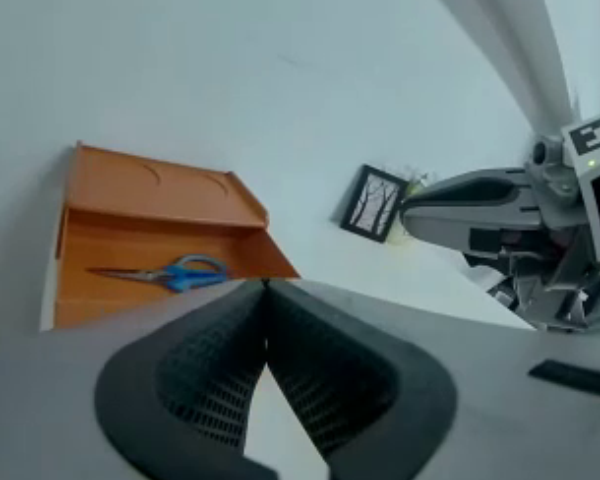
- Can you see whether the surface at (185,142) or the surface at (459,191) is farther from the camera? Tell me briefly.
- the surface at (185,142)
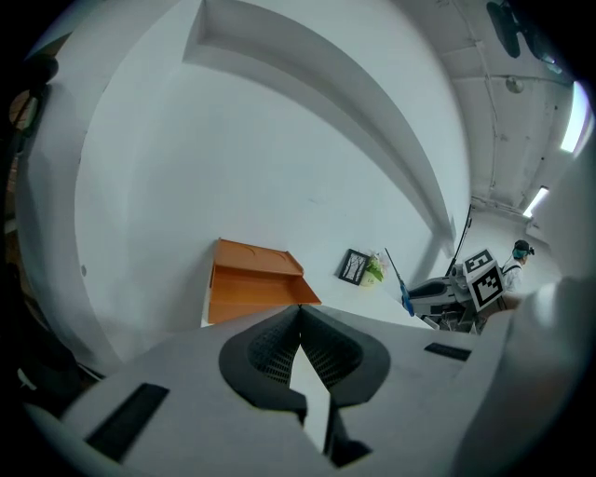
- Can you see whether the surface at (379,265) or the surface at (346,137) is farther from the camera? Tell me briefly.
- the surface at (379,265)
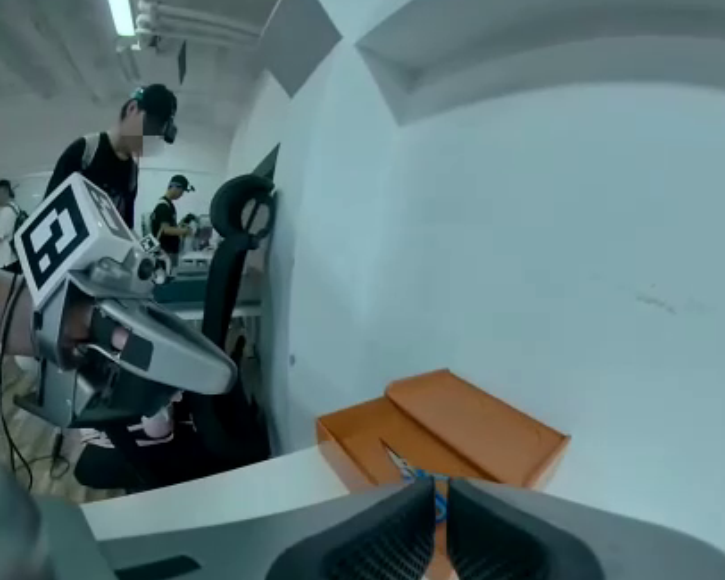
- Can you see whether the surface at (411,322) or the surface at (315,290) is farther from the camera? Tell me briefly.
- the surface at (315,290)
